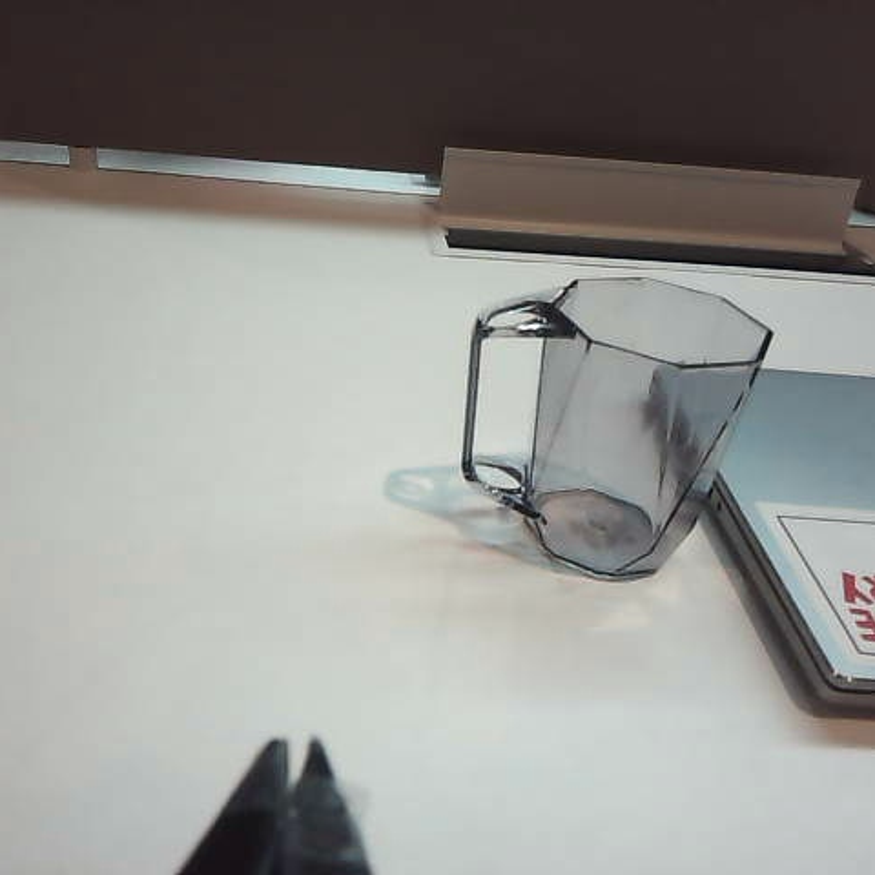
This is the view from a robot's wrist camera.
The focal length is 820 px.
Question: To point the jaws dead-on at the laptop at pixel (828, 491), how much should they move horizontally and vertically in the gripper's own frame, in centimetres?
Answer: It's 20.5cm to the right and 11.7cm down in the gripper's frame.

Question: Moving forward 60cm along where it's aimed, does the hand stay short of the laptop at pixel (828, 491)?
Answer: No

